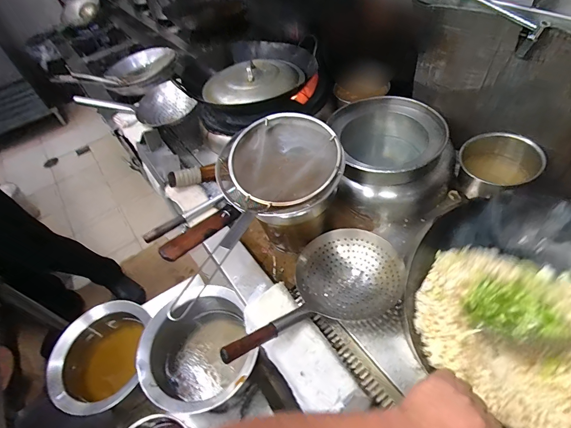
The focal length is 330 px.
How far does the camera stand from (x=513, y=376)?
514mm

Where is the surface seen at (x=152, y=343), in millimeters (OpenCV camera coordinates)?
(-323, 314, 797)

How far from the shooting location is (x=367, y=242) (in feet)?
2.62

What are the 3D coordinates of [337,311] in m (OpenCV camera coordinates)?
(0.118, 0.222, 0.741)

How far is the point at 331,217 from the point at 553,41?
0.59m

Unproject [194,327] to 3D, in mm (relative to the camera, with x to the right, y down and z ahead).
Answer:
(-254, 315, 911)

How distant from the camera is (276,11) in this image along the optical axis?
123.4cm

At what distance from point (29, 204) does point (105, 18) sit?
4.372 ft

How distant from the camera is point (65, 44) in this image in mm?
2159

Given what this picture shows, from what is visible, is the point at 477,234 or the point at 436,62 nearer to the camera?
the point at 477,234

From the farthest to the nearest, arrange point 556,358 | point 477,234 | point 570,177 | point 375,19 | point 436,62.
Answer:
point 375,19 → point 436,62 → point 570,177 → point 477,234 → point 556,358

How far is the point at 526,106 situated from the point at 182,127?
1.05 m

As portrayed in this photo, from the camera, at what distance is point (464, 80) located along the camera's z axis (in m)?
0.83

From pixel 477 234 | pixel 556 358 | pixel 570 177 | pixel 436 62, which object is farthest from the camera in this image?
pixel 436 62

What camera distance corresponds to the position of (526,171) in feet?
2.75

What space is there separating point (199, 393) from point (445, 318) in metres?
0.60

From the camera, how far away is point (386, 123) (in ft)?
3.04

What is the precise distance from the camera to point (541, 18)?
65.2 cm

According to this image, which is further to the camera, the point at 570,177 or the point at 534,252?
the point at 570,177

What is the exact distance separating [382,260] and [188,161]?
83.4 centimetres

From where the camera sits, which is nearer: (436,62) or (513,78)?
(513,78)

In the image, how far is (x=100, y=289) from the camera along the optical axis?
73.71 inches

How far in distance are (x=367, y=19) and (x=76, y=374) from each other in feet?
4.31
